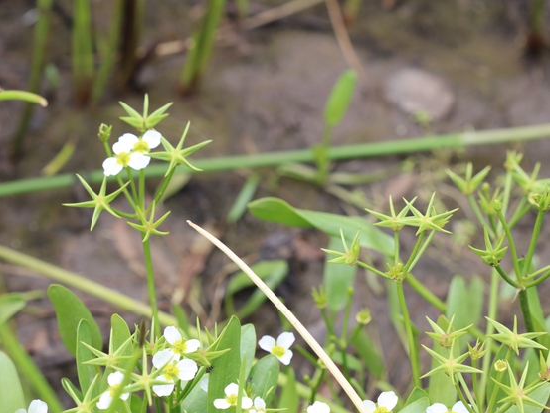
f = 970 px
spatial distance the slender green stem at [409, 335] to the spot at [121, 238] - 16.8 cm
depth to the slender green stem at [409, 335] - 21.7 cm
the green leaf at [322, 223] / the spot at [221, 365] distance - 5.8 cm
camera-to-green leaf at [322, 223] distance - 25.6 cm
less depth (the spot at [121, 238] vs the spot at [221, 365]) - the spot at [221, 365]
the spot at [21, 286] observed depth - 34.4 cm
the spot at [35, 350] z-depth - 32.5 cm
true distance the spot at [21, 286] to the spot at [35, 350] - 2.9 cm
